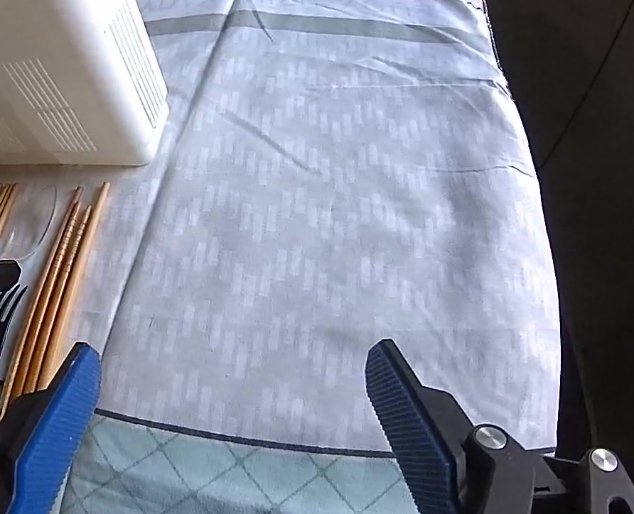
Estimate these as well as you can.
Depth of the tablecloth seen at column 339, row 171 from the viewer? Tell me briefly.
Its depth is about 24.2 cm.
How far is the white slotted holder seen at column 33, row 36 from where the picture was taken? Tell me briefly.
Roughly 13.9 cm from the viewpoint.
Now find how far the tablecloth seen at column 339, row 171 is from the surface at column 211, row 206. Tell me briefly.
7.4 cm
How far away from the viewer does the surface at column 505, row 265 sit? Tell me briefly.
Estimated at 22.1 cm.
